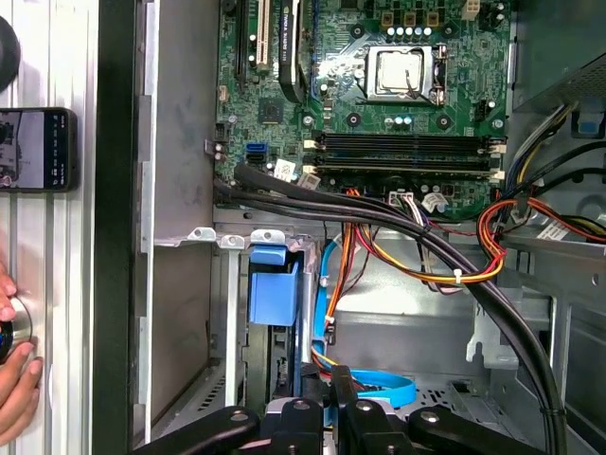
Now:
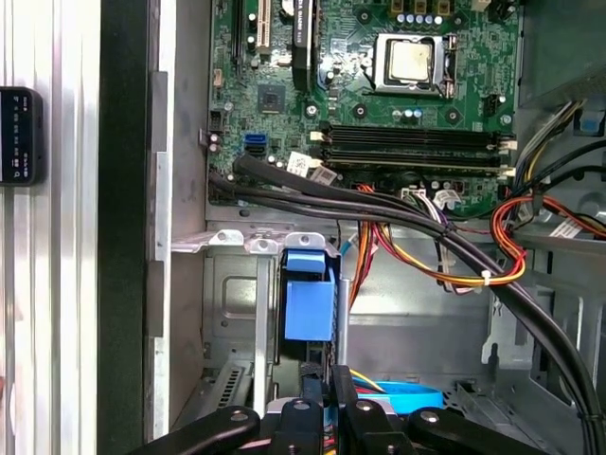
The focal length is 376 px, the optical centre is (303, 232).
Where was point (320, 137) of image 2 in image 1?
[313, 145]
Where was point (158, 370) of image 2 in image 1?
[142, 347]
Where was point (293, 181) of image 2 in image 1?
[278, 186]
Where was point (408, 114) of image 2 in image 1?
[398, 121]
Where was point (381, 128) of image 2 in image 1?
[372, 135]
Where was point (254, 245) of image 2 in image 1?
[225, 240]
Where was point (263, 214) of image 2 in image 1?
[263, 217]
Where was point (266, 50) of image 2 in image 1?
[265, 67]
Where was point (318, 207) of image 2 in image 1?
[302, 209]
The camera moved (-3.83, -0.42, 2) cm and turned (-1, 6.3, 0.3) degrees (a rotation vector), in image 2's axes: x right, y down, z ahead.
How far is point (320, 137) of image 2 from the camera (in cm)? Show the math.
Match in image 1: (313, 145)
Lens distortion: small
Corrected for the turn = (313, 145) rotated by (1, -6.3, -0.3) degrees = (271, 138)
Shift in x = 271 - 320 = -49 px
Pixels from centre = 271 - 303 = -32 px
Depth = (focal length · move right - pixels from centre · move ahead) / shift = (376 · (-3.83) - (-32) · 2) / (-49) = (-1440.08 - (-64)) / (-49) = -1376.08 / (-49) = 28.1 cm
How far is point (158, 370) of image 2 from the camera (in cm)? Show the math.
Match in image 1: (142, 347)
Lens distortion: small
Corrected for the turn = (142, 347) rotated by (1, -6.3, -0.3) degrees = (92, 347)
Shift in x = 92 - 158 = -66 px
Pixels from centre = 92 - 303 = -211 px
Depth = (focal length · move right - pixels from centre · move ahead) / shift = (376 · (-3.83) - (-211) · 2) / (-66) = (-1440.08 - (-422)) / (-66) = -1018.08 / (-66) = 15.4 cm
